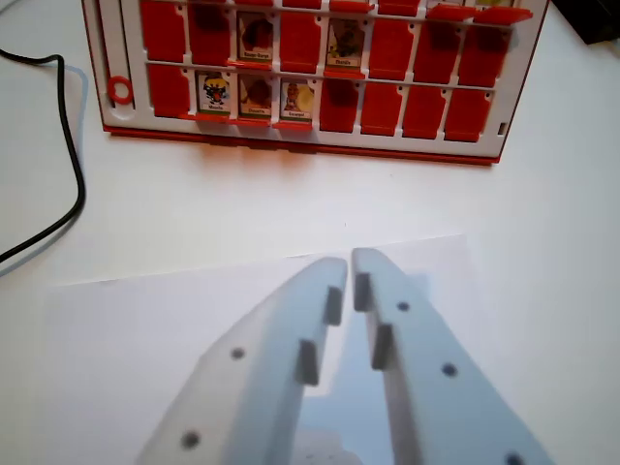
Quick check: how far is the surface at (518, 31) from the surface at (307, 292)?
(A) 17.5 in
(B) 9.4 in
(B) 9.4 in
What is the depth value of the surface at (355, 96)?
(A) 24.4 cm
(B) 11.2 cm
(A) 24.4 cm
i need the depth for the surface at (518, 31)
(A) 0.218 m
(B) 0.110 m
(A) 0.218 m
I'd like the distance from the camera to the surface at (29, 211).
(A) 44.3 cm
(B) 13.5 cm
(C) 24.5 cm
(C) 24.5 cm
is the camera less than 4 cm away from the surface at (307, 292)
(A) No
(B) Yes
(A) No
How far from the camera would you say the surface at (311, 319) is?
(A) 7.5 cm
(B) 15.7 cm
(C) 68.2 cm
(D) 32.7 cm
(A) 7.5 cm
